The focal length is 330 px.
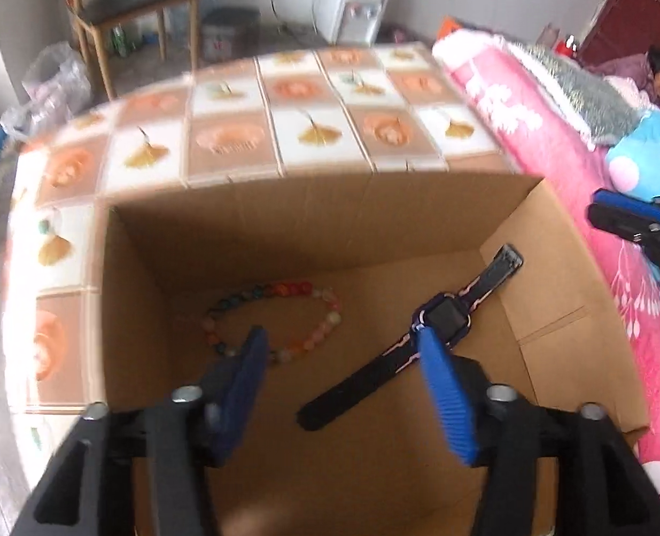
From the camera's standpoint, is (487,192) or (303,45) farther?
(303,45)

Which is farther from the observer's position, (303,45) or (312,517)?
(303,45)

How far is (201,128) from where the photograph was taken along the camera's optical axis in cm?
32.6

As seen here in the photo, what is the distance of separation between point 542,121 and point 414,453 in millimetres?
512

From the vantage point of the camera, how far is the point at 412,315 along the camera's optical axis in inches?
10.28

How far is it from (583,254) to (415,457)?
0.195 meters

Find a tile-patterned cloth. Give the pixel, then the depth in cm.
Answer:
(317, 124), 35.9 cm

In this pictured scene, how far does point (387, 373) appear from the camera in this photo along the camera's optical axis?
233 millimetres

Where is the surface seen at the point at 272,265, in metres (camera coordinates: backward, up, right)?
(-0.234, 0.002, -0.041)

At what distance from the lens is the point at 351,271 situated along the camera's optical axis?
0.884 feet

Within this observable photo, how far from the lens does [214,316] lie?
23.3 centimetres

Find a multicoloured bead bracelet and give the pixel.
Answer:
[279, 322]

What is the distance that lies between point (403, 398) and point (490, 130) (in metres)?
0.388

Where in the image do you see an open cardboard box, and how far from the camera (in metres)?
(290, 220), 0.197 metres

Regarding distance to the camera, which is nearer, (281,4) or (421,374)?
(421,374)

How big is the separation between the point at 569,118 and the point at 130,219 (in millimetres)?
695

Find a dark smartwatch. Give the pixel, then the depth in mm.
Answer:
(445, 317), 252 mm

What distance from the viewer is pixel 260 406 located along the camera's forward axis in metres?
0.211

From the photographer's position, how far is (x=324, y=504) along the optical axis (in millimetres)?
184

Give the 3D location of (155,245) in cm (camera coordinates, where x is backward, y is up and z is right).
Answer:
(-17.9, 1.2, -10.6)

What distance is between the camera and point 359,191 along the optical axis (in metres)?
0.189
